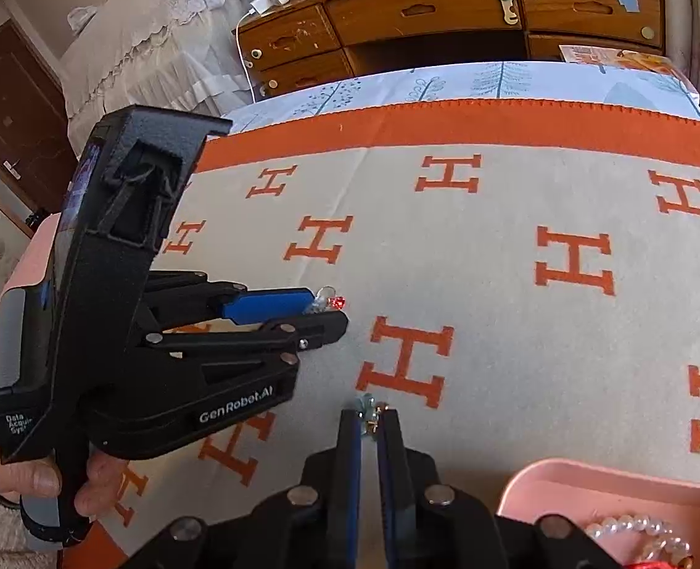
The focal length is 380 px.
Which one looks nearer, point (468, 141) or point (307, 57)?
point (468, 141)

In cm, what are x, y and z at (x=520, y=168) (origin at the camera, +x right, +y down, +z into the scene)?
(12.0, -8.6, 24.2)

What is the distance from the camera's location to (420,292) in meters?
0.212

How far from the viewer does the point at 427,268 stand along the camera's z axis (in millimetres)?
220

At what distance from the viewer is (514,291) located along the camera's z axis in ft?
0.623

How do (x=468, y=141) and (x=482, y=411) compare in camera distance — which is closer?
(x=482, y=411)

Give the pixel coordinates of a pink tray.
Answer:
(644, 474)

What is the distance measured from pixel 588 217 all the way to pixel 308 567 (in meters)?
0.230

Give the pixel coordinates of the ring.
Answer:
(330, 302)

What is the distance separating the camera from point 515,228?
213 mm

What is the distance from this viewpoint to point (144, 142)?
84 millimetres

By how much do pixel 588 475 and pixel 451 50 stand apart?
101.4 cm

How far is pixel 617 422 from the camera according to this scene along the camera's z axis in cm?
12.9

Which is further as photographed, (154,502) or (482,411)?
(154,502)

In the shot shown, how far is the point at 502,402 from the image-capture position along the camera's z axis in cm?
15.8

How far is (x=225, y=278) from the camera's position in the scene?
0.291 metres

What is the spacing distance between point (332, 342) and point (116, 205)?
147 millimetres

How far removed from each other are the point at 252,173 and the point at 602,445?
382 millimetres

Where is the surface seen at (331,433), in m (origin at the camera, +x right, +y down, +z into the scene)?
(-0.010, 0.076, 0.182)
